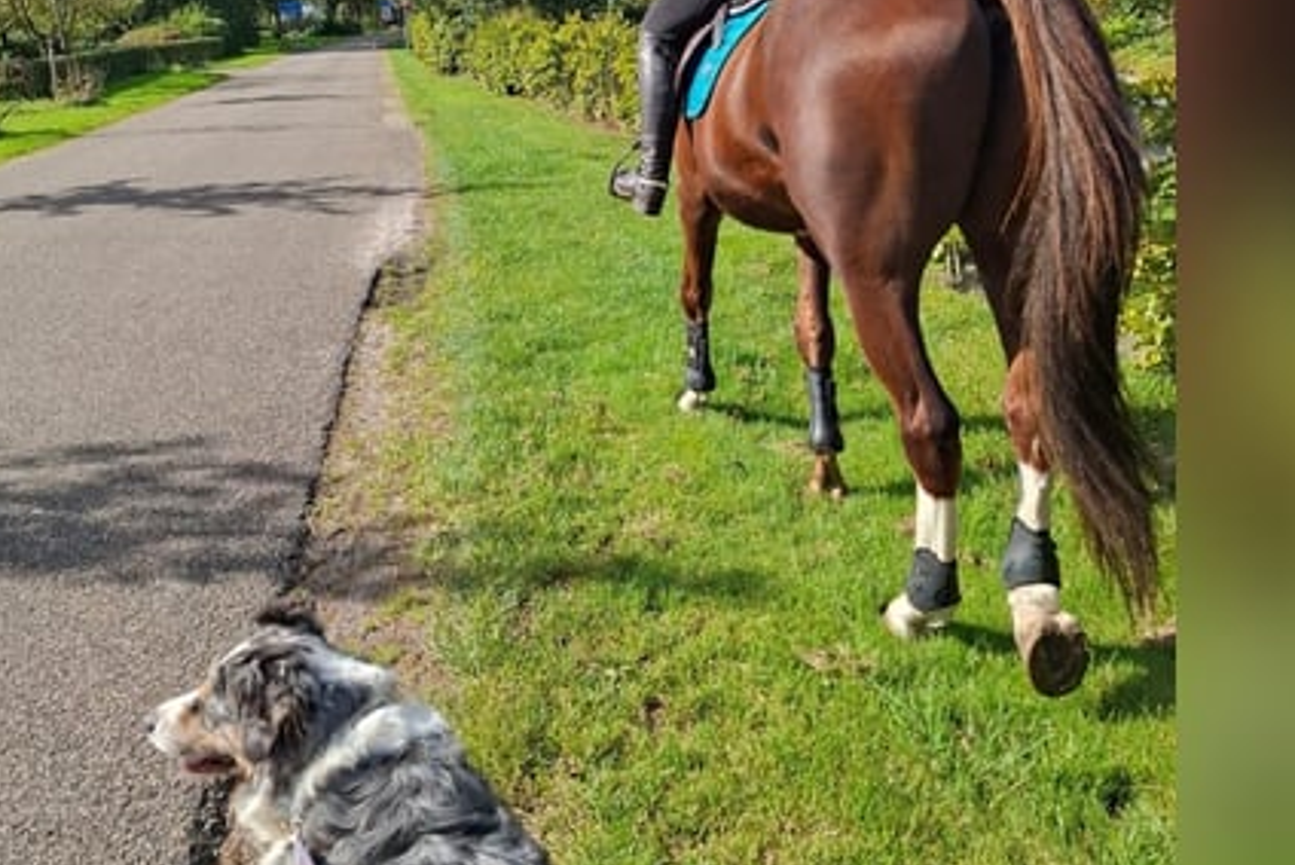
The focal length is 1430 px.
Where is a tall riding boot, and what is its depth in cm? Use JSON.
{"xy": [652, 129], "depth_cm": 381.5}
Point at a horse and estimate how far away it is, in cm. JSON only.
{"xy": [871, 203], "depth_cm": 264.2}
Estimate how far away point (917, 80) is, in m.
2.552
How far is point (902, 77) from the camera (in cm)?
256.7
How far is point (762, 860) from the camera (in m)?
2.181
